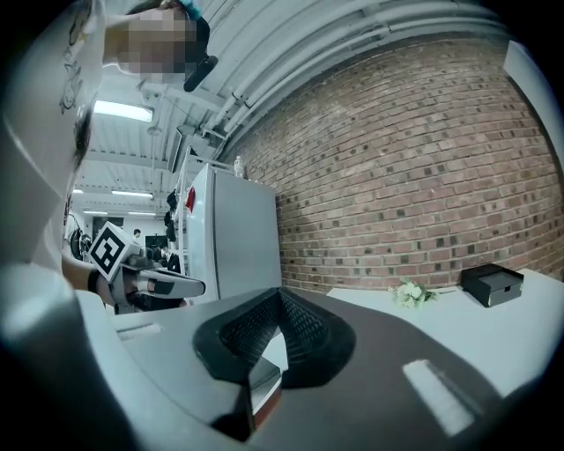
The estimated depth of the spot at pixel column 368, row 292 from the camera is 59.5 cm.
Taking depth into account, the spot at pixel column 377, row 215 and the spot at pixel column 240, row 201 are 78.7 cm apart.
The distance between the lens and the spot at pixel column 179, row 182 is 134.6 cm.
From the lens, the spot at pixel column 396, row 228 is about 56.0 cm away.
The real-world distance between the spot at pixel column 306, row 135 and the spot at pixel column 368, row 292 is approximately 115.8 cm.
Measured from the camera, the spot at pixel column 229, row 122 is 132.8 cm away.
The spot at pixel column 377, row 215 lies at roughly 62.4 cm from the camera.
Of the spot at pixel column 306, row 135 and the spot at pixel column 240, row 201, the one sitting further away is the spot at pixel column 306, row 135.
